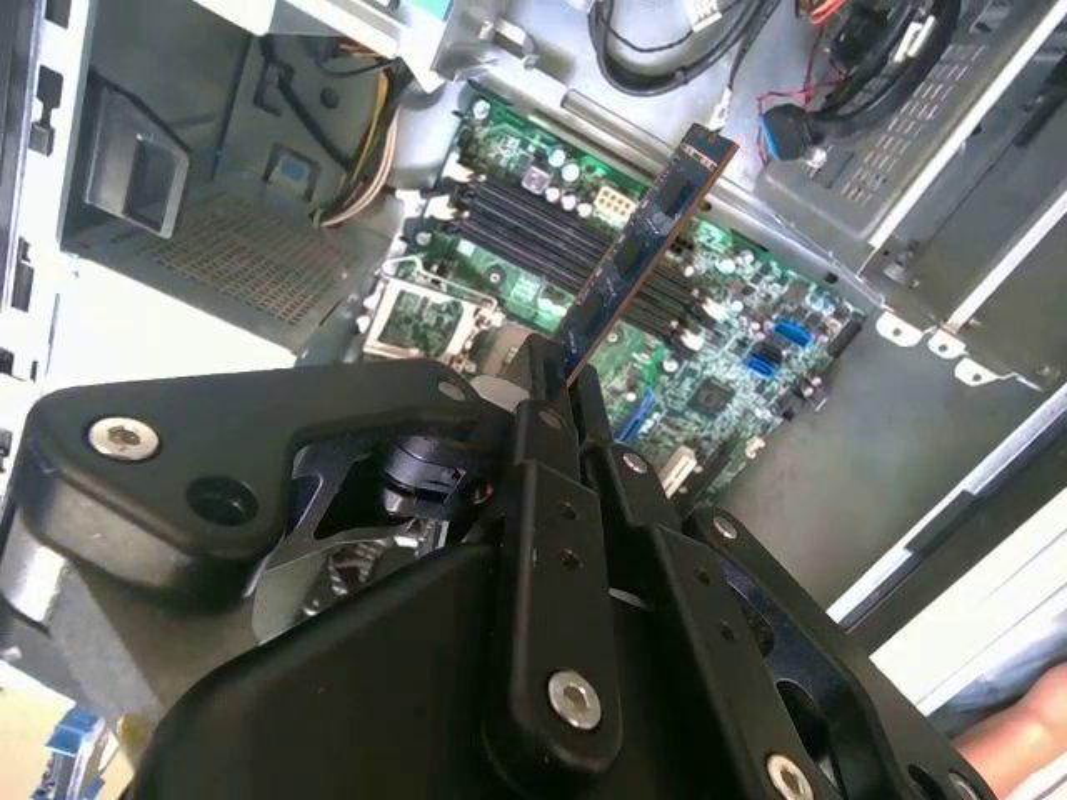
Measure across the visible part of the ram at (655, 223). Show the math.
Actual size ≈ 5.8 cm
Opposite edges: (566, 358), (716, 134)
Apparent size = √((716 − 566)² + (358 − 134)²) = 270 px
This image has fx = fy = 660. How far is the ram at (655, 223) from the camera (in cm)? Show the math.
Depth = focal length × actual size / apparent size = 660 × 5.8 / 270 = 14.2 cm
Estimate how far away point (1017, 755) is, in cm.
74.8
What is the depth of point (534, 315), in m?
0.37
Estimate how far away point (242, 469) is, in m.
0.07
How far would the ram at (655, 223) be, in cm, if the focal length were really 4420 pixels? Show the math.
Depth = focal length × actual size / apparent size = 4420 × 5.8 / 270 = 94.9 cm
